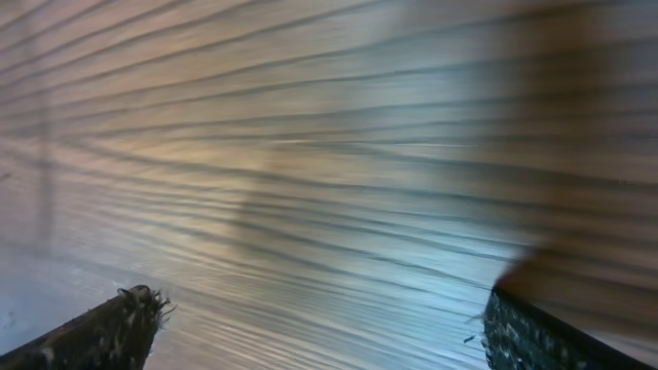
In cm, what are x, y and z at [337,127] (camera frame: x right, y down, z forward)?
(0.3, -1.6, 9.6)

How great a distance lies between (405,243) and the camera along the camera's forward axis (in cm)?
10.0

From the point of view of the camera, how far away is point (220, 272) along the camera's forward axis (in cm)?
14.4

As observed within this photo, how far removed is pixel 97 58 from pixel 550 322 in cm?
16.6

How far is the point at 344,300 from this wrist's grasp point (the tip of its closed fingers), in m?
0.03

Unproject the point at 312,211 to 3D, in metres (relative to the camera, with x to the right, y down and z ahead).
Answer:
(-0.005, 0.009, 0.111)

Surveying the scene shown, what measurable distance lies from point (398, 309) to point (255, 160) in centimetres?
6.9

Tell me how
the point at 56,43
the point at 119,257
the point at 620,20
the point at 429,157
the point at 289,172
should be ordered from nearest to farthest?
1. the point at 620,20
2. the point at 429,157
3. the point at 289,172
4. the point at 56,43
5. the point at 119,257

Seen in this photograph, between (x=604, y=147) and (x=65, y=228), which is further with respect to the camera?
(x=65, y=228)

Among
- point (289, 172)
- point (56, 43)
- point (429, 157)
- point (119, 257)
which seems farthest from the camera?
point (119, 257)

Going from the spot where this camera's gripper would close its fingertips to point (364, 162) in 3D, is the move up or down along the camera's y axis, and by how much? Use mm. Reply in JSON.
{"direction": "up", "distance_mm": 41}

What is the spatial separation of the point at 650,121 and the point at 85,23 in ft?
0.56

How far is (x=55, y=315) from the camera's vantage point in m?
0.25

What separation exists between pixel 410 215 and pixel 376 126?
0.03m

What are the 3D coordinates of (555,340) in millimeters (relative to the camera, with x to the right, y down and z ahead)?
(48, 33, 69)

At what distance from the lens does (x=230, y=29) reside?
0.10m

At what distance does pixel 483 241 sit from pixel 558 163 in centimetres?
2.7

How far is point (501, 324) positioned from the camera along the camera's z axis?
89 millimetres

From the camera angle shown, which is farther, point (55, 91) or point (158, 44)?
point (55, 91)

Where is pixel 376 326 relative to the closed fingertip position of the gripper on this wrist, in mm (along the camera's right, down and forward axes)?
(18, 16, 23)

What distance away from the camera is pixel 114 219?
16.3 cm

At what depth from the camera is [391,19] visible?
0.260ft

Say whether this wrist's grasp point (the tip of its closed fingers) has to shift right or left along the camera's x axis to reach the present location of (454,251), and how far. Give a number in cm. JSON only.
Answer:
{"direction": "right", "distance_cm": 3.7}

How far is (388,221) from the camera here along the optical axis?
0.329ft

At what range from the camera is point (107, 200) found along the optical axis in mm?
160

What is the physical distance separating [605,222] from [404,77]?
58mm

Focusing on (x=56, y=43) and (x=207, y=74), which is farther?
(x=56, y=43)
